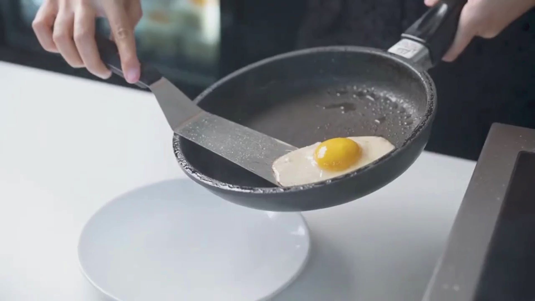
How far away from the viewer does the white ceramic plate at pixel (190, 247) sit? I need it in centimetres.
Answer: Maybe 87.7 centimetres.
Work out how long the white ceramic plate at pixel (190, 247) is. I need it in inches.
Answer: 9.0 inches end to end.
